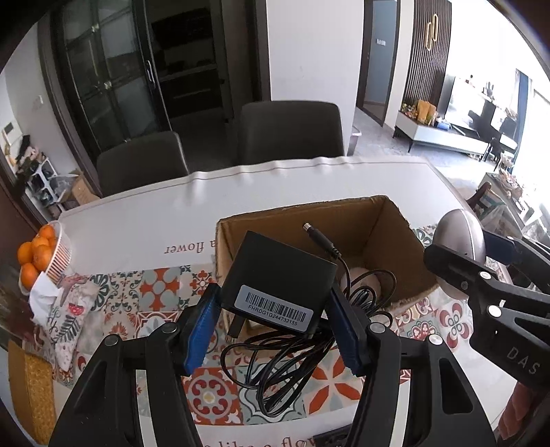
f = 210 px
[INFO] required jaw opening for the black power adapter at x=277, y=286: 5 centimeters
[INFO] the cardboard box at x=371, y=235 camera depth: 32 centimeters
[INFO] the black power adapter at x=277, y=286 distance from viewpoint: 10 centimeters
